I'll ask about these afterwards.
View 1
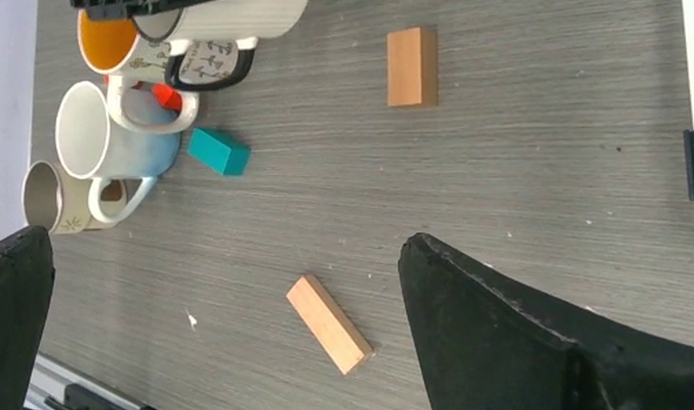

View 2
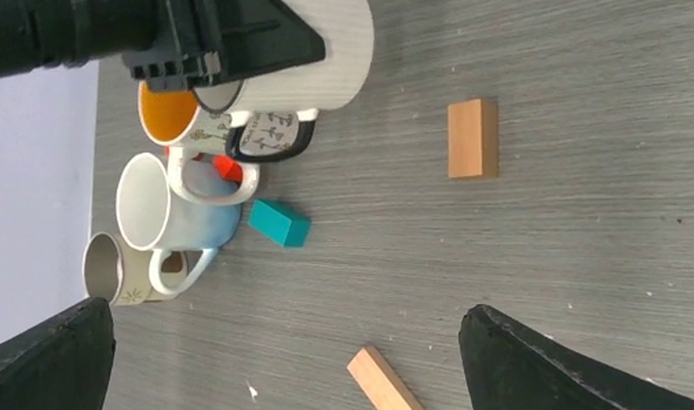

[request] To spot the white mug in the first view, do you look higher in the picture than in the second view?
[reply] yes
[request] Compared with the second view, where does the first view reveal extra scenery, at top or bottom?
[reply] bottom
